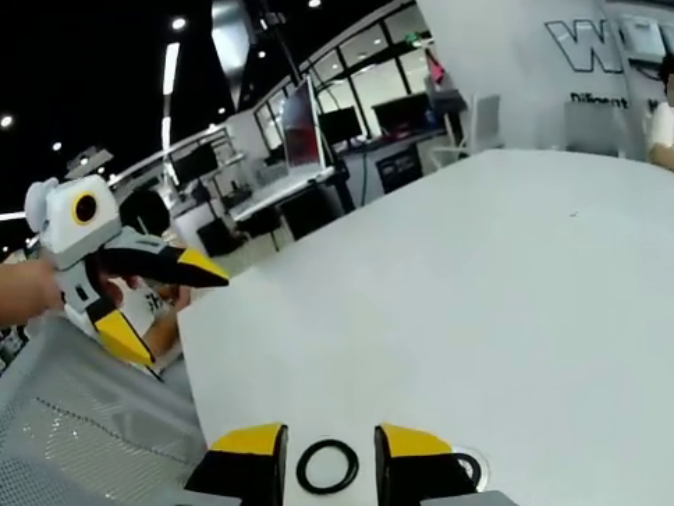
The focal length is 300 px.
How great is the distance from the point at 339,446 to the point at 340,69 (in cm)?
445.6

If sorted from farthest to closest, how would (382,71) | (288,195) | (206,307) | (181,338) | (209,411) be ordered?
(382,71) → (288,195) → (206,307) → (181,338) → (209,411)

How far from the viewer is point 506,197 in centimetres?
52.7

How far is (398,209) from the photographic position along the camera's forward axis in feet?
2.09

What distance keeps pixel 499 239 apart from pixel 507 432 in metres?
0.30

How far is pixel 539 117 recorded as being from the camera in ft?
5.57

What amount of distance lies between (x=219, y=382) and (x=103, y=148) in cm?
435.2

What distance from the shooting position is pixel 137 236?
23.0 cm

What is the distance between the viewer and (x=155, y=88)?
2.61 meters

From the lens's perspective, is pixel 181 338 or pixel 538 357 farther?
pixel 181 338

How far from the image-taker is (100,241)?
20.3cm

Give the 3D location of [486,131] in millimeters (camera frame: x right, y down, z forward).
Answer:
(941, -785, 1587)

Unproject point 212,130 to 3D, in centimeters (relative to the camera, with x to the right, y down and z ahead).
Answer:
(-203.2, -207.0, 428.5)

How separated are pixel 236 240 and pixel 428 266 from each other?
10.393ft

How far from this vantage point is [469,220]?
0.48 metres

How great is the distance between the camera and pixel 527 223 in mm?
404

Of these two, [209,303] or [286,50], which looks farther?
[286,50]
